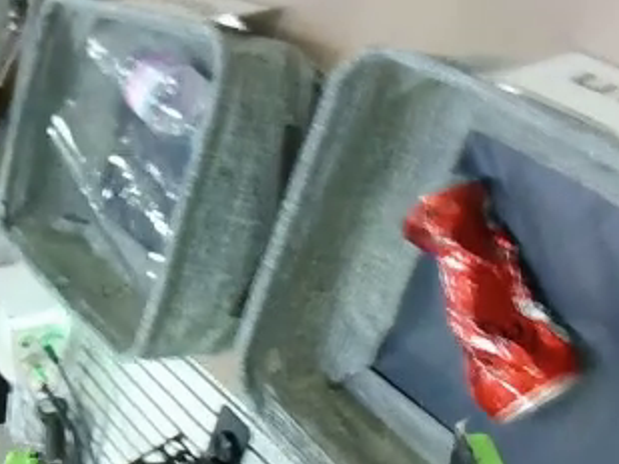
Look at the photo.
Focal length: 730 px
Prompt: How far back from the lens is point (43, 81) in inches? Answer in a sentence.
Response: Point (43, 81) is at a depth of 24.0 inches.

Prompt: what depth is point (255, 255) at
I need it in inches. Answer in a sentence.
Response: Point (255, 255) is at a depth of 17.9 inches.

Prompt: Distance, point (205, 55) to point (617, 273) in inches? Answer in a sentence.
Response: The actual distance between point (205, 55) and point (617, 273) is close to 13.5 inches.

Prompt: Distance of point (313, 273) from the lens in inches? Answer in a sentence.
Response: Judging by eye, point (313, 273) is 16.9 inches from the camera.

